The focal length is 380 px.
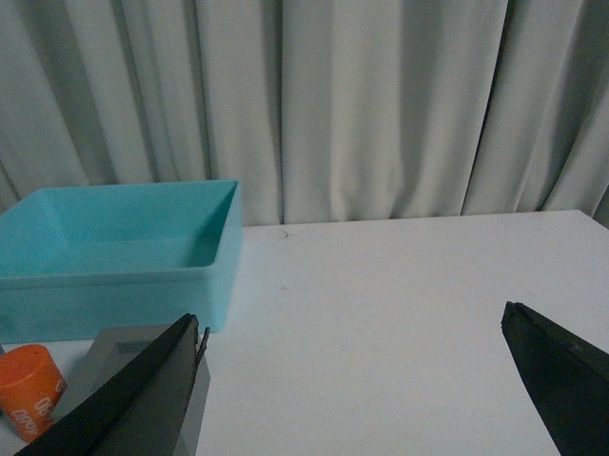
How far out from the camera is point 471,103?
1.810 feet

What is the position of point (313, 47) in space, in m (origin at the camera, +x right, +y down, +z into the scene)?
(0.011, -0.244, 0.497)

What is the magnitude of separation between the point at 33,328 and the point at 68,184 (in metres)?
0.26

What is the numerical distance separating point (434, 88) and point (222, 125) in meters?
0.31

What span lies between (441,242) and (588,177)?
29.3 cm

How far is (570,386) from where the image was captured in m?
0.08

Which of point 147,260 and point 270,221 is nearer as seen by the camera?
point 147,260

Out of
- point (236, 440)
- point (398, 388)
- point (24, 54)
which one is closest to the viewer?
point (236, 440)

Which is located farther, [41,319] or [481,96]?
[481,96]

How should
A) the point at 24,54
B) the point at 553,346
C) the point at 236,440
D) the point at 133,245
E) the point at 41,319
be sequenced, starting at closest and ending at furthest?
1. the point at 553,346
2. the point at 236,440
3. the point at 41,319
4. the point at 24,54
5. the point at 133,245

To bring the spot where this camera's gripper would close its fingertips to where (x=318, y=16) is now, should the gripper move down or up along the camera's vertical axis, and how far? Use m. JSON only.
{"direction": "up", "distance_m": 0.296}

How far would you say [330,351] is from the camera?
1.398 ft

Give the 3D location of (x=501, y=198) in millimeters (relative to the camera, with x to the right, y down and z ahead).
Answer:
(350, -62, 670)

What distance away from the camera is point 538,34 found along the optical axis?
0.50 m

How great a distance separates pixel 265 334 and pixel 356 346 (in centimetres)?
10.8

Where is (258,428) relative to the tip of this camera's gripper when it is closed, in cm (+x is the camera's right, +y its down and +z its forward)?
(-5.1, 16.0, 25.0)

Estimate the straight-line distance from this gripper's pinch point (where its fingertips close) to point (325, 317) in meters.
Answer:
0.38

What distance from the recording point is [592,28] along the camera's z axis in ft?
1.72

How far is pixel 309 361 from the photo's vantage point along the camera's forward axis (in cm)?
41.6

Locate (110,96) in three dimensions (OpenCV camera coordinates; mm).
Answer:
(-272, -192, 527)

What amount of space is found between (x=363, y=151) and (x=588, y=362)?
0.56 meters

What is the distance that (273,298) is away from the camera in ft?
1.66

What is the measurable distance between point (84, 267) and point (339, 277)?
38.8 cm

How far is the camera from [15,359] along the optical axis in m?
0.32

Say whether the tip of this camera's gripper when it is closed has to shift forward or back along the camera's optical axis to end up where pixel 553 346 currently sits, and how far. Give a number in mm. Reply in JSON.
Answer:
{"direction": "back", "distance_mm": 19}

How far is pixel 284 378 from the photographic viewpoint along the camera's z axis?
398 millimetres
